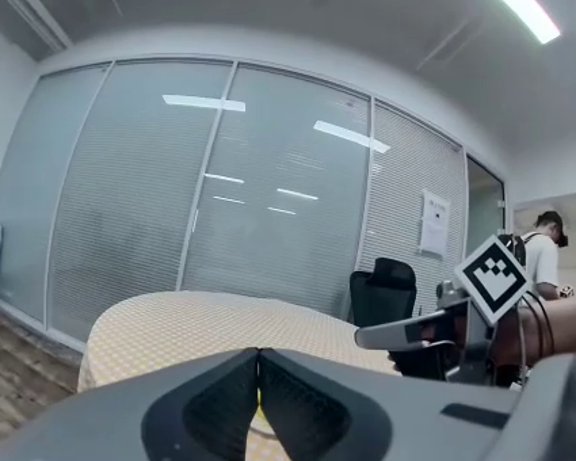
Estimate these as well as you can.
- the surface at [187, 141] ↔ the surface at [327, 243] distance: 44.3 inches.
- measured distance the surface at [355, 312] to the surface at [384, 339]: 42.6 inches.
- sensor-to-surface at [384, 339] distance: 7.1 inches.
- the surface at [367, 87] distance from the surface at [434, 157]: 32.0 inches.
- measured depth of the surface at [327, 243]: 52.0 inches.
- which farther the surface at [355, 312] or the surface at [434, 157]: The surface at [434, 157].
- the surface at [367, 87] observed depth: 61.0 inches.
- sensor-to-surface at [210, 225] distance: 46.2 inches.
